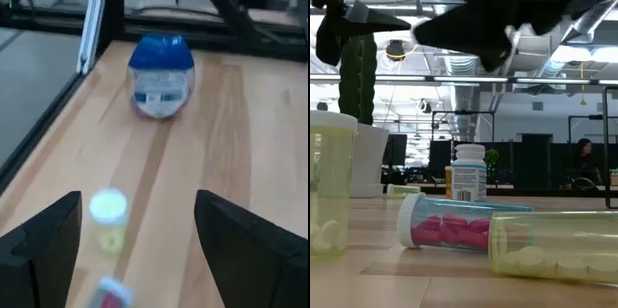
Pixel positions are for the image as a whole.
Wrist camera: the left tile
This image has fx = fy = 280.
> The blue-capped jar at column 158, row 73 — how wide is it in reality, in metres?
Approx. 0.067 metres
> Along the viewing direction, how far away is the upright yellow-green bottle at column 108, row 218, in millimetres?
Approx. 185 millimetres
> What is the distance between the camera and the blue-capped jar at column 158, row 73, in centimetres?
Approx. 29.2 centimetres
